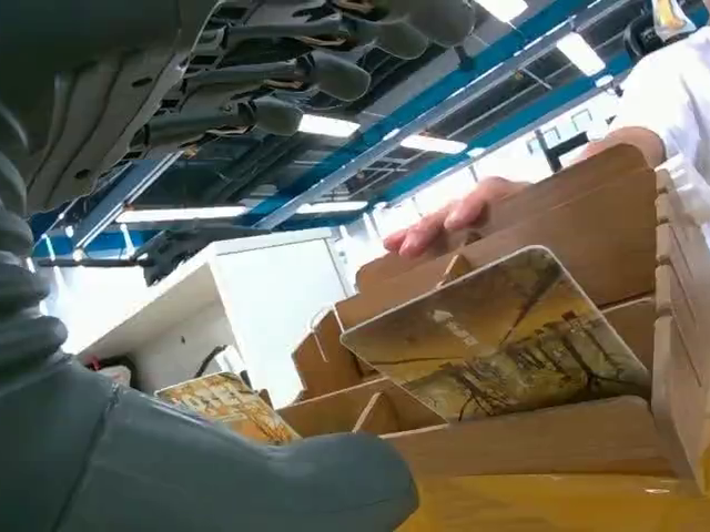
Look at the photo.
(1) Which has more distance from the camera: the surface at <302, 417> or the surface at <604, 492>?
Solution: the surface at <302, 417>
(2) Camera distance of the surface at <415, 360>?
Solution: The depth is 11.8 cm.
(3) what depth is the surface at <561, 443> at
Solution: About 11.1 cm.
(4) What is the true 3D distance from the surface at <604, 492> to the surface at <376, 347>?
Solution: That's roughly 6.1 cm.
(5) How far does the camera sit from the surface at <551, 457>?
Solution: 11.3 cm or so.
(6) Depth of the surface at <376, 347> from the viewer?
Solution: Its depth is about 11.6 cm.
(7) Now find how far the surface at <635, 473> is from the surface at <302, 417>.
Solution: Roughly 14.0 cm.
